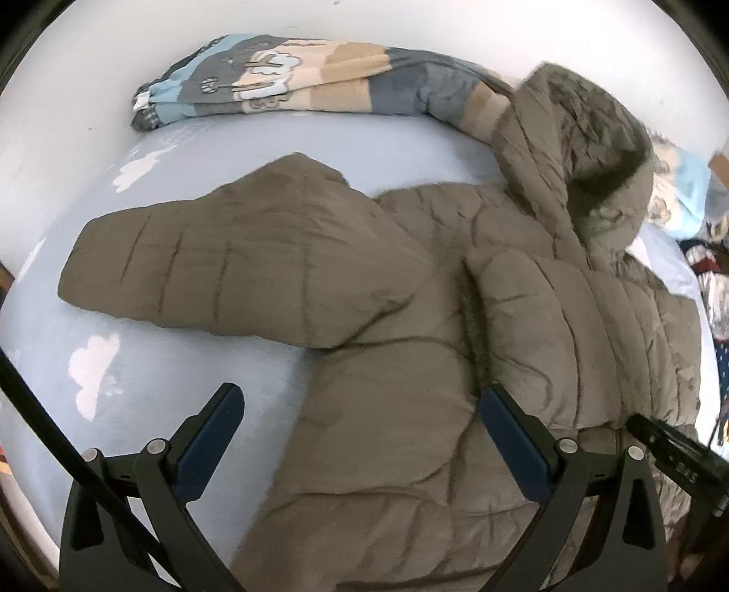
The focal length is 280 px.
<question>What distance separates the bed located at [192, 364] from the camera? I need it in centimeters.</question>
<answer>19.7 centimeters</answer>
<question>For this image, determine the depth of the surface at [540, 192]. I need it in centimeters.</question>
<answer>26.0 centimeters</answer>
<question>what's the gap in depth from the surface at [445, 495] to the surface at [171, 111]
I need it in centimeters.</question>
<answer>28.7 centimeters</answer>
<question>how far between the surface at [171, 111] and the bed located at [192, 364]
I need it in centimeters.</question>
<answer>61.4 centimeters</answer>
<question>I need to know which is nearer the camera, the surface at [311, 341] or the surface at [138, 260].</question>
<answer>the surface at [311, 341]</answer>
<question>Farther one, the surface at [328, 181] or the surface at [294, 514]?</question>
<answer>the surface at [328, 181]</answer>
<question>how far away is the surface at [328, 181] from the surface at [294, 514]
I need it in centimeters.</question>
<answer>24.0 centimeters</answer>
